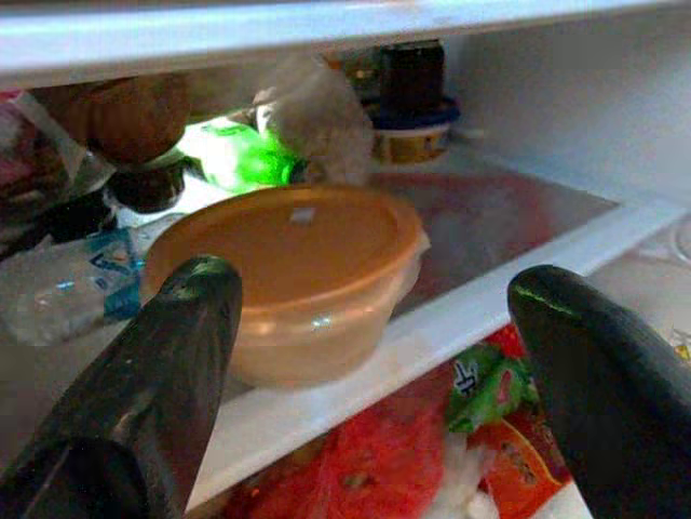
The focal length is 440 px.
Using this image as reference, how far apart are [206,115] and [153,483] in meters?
0.339

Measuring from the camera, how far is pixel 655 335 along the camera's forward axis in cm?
6.9

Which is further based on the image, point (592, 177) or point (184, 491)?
point (592, 177)

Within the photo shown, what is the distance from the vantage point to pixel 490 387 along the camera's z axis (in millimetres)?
325

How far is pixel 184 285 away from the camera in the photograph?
0.267 feet

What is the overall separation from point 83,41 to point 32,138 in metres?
0.233

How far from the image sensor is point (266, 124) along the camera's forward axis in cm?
38.1

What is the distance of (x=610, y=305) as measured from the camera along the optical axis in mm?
75

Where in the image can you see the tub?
[292,260]

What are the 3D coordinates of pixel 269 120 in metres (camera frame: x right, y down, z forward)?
(-0.074, -0.122, 0.380)

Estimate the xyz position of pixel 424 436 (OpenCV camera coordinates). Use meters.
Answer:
(0.050, 0.123, 0.311)

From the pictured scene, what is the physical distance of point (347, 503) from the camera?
0.304 metres

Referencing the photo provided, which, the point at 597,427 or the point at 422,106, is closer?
the point at 597,427

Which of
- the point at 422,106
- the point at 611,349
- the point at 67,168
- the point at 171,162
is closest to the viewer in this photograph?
the point at 611,349

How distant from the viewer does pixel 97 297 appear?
24.0cm

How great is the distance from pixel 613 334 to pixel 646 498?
0.90 inches

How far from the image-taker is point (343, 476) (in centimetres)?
30.7

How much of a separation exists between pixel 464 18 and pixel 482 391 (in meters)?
0.262
